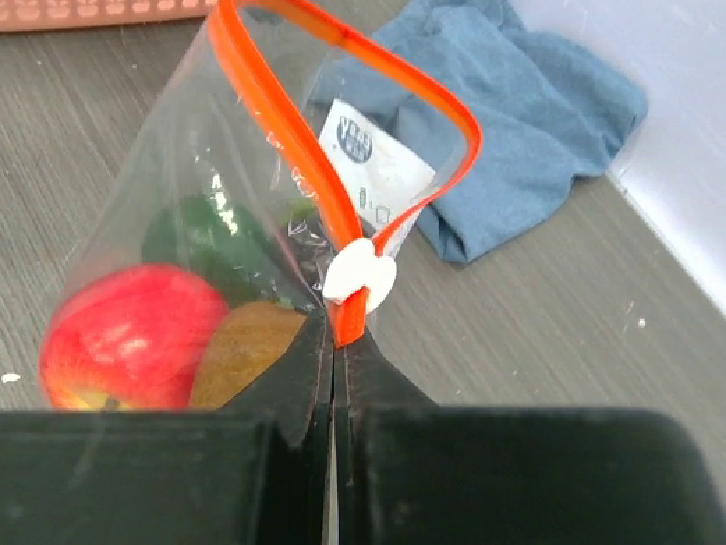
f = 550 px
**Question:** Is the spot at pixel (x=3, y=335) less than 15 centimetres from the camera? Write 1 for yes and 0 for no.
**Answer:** 0

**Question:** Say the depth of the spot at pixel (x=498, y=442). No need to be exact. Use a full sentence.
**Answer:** Along the camera's viewing axis, the spot at pixel (x=498, y=442) is 3 centimetres out.

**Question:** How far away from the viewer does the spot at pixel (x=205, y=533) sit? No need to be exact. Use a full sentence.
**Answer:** Relative to the camera, the spot at pixel (x=205, y=533) sits at a depth of 3 centimetres.

